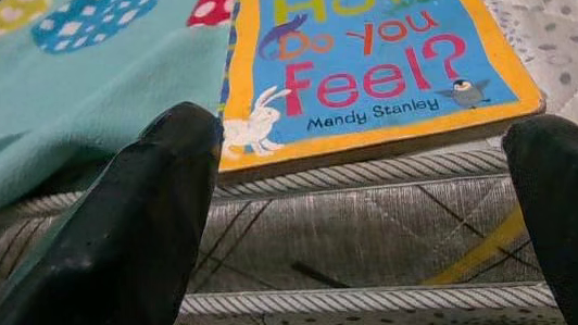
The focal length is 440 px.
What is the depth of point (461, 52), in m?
0.241
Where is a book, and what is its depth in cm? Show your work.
Position in the image: (367, 57)
Edges: (227, 82), (496, 25)
Size in pixels = √((496 − 227)² + (82 − 25)²) = 275 px
Actual size ≈ 16.1 cm
Distance = focal length × actual size / size in pixels = 440 × 16.1 / 275 = 25.8 cm
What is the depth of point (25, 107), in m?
0.323
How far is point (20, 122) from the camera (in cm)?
30.8
